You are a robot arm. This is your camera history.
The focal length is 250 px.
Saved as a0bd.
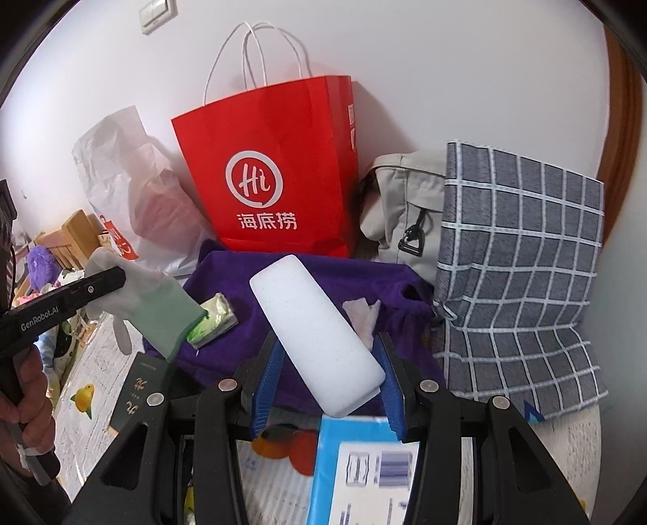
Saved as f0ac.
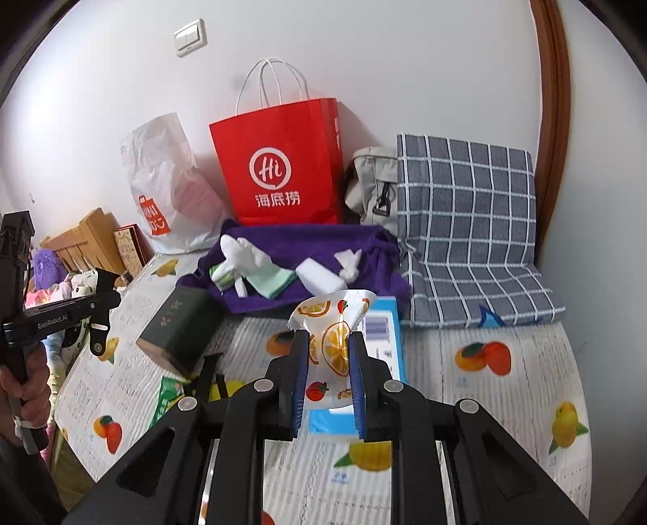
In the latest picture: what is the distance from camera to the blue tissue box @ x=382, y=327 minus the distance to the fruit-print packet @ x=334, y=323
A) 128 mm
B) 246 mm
A
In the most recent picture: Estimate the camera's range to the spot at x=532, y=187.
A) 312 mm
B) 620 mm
A
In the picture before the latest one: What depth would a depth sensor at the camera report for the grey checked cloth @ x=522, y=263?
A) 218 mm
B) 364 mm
A
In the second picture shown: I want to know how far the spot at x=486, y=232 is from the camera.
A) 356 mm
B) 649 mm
A
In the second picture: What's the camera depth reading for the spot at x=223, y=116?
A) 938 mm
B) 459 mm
B
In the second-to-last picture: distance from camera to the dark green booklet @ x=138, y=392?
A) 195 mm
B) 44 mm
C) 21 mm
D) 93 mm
A
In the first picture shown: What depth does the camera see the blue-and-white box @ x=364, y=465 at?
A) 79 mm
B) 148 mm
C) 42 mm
B
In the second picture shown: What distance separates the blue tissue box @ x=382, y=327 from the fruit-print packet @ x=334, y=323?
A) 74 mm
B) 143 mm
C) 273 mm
B
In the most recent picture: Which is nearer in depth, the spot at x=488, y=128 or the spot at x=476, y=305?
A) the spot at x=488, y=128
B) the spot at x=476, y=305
B
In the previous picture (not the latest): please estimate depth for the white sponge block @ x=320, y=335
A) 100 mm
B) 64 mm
A
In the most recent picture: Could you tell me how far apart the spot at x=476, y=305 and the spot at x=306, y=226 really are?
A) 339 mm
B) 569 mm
A
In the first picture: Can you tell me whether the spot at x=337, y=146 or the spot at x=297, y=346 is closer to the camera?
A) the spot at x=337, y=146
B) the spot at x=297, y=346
B
